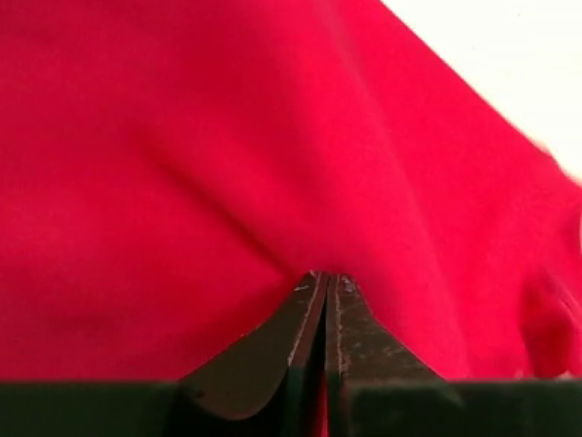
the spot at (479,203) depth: 19.0cm
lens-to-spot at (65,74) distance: 16.1cm
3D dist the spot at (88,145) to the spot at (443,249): 11.1cm
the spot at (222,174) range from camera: 16.6cm
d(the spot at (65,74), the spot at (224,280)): 7.0cm
